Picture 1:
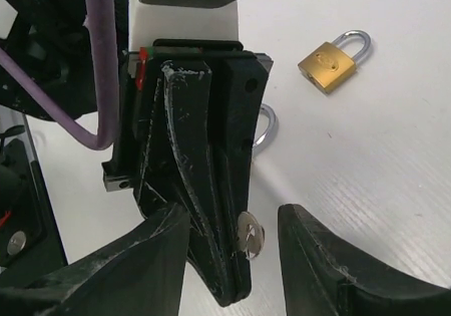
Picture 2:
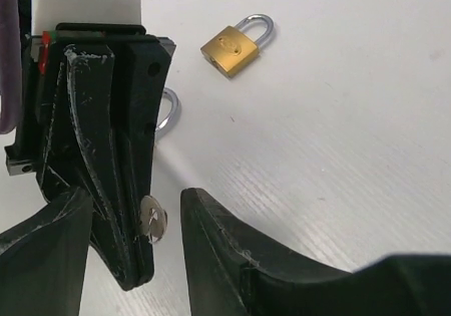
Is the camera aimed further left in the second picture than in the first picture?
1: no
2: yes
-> 1: no
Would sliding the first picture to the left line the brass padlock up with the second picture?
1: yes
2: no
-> 1: yes
